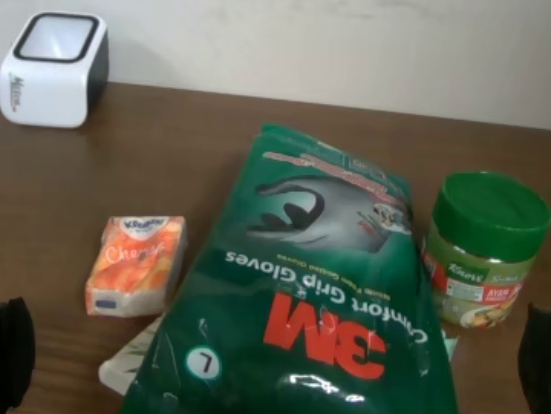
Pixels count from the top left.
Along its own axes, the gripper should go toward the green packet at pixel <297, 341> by 1.4 cm to the right and 9.7 cm down.
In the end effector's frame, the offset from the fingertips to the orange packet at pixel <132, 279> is 8.3 cm to the left, 12.6 cm down and 17.3 cm forward.
